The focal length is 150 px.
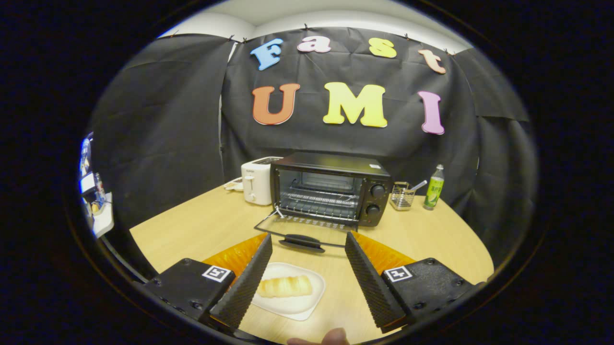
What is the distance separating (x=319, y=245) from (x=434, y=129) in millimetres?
857

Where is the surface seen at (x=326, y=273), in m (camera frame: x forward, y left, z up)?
(0.252, -0.032, -0.235)

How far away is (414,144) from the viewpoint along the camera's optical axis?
0.666m

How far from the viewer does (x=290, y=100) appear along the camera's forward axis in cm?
78.7

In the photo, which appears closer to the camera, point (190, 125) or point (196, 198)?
point (196, 198)

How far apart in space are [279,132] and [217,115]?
50.5 centimetres

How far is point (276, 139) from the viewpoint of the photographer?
0.840 m

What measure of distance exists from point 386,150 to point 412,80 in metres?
0.563

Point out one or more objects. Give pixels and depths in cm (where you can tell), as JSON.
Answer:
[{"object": "green bottle", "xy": [434, 187], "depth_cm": 44.6}, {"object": "pale bread roll", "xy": [285, 286], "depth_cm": 19.7}, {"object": "white pop-up toaster", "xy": [257, 182], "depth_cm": 48.9}, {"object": "black toaster oven", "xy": [331, 188], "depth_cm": 60.4}, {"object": "small wire rack", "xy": [402, 195]}, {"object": "white plate", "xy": [292, 306]}]

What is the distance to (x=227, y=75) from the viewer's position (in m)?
0.767

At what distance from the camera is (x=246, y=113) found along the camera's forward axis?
850mm

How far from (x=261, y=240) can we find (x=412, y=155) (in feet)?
2.726

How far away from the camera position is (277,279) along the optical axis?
0.709 ft

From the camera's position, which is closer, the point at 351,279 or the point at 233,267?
the point at 233,267

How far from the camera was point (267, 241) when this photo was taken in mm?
122

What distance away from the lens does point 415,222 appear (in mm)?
408

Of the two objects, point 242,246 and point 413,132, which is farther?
point 413,132

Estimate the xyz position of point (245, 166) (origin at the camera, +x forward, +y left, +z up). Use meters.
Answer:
(0.493, 0.225, 0.031)
